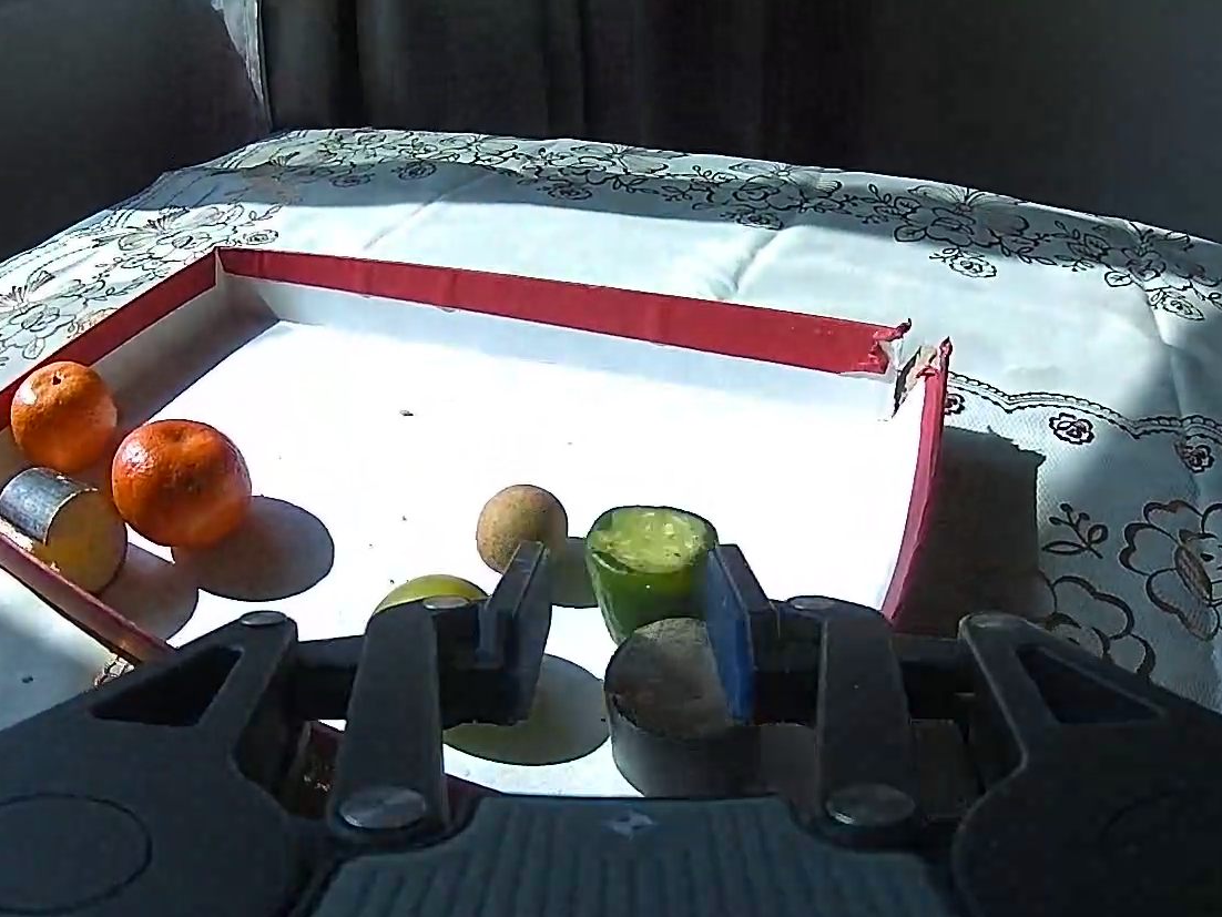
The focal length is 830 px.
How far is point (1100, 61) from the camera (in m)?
0.926
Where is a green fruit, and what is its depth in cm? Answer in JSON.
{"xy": [645, 554], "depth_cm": 17.0}
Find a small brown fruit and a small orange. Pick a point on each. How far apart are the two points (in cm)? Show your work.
Small brown fruit: pixel (522, 515), depth ≈ 21.8 cm
Small orange: pixel (60, 414), depth ≈ 24.8 cm
Offset in the image plane ≈ 17.8 cm
Depth offset = 24.8 - 21.8 = 3.0 cm
Straight-line distance = sqrt(offset in the image plane^2 + depth offset^2) = sqrt(17.8^2 + 3.0^2) = 18.1 cm
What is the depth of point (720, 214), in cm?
45.9
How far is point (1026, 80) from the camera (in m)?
1.008
